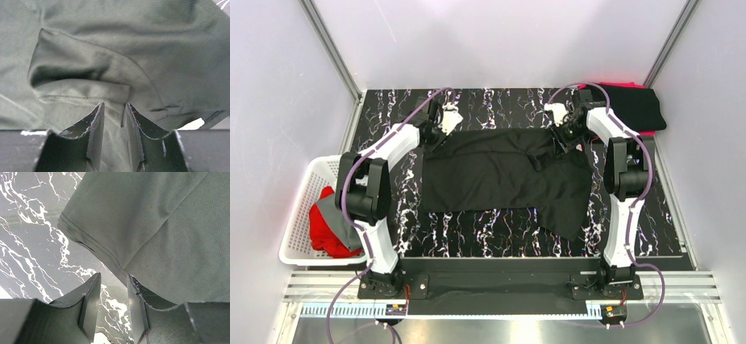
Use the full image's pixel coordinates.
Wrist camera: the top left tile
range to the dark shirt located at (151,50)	140 millimeters
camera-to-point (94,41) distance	145 millimeters
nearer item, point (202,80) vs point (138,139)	point (138,139)
